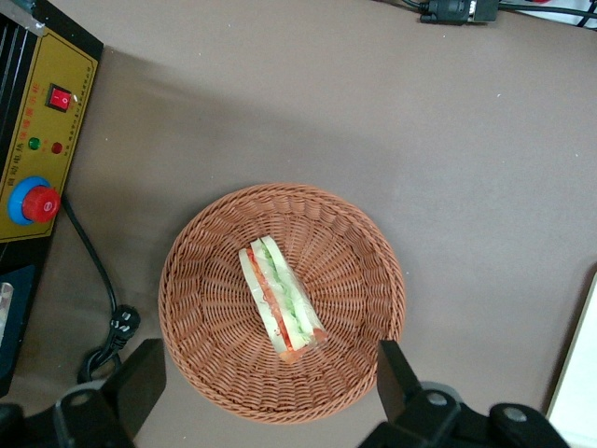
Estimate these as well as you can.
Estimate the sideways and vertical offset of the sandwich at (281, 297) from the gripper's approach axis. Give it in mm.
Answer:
left: 8 mm, down: 59 mm
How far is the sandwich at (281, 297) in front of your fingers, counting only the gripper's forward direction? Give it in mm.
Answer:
approximately 221 mm
